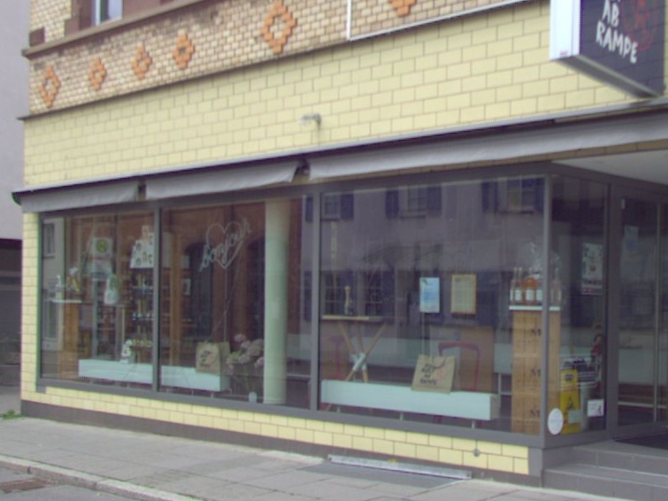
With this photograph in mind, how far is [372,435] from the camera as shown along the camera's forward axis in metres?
8.09

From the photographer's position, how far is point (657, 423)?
7984mm

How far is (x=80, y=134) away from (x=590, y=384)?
24.0ft

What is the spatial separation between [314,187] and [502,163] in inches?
83.7

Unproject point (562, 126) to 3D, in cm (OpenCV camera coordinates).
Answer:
(177, -93, 680)

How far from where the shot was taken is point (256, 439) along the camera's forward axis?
911cm

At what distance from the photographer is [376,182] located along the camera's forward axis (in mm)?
8216

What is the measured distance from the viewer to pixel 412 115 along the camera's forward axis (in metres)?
8.02

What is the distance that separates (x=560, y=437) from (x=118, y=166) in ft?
21.2

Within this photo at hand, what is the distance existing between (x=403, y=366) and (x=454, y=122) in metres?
4.12

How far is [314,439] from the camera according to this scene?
8.56 meters

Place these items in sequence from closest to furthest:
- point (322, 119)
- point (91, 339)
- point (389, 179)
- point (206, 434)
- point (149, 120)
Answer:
point (389, 179), point (322, 119), point (206, 434), point (149, 120), point (91, 339)

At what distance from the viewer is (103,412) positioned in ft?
35.8

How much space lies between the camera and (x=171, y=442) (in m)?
9.64

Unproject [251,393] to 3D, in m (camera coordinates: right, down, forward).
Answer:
(-0.89, 1.52, 9.61)

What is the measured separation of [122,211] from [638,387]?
662 cm

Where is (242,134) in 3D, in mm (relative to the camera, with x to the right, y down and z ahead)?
(-957, -1198, 9536)

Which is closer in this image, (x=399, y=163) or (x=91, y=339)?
(x=399, y=163)

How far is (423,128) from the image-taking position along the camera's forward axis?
25.2 feet

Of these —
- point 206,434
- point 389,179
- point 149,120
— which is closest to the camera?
point 389,179

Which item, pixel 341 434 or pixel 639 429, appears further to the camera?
pixel 341 434

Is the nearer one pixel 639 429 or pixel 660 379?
pixel 639 429

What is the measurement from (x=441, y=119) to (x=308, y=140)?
158cm
